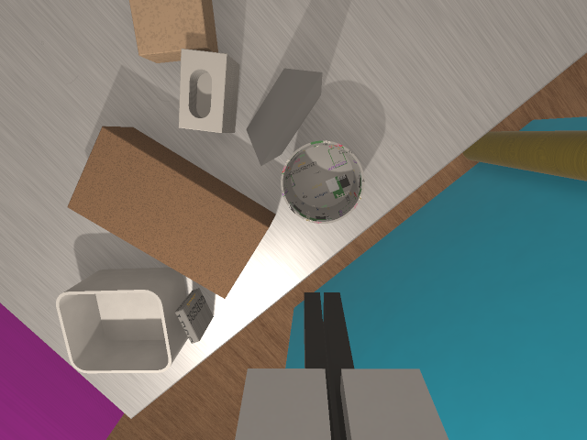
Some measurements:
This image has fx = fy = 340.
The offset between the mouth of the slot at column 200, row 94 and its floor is 2.2 centimeters.
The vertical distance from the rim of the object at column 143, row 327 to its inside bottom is 6.1 centimeters.
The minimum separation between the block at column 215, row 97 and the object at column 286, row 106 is 1.2 centimeters.
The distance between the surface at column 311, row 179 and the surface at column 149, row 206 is 17.4 centimeters.
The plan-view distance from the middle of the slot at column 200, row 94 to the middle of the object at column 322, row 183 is 14.4 centimeters.
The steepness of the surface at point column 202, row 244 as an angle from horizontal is 0°.
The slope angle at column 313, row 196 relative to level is 0°.
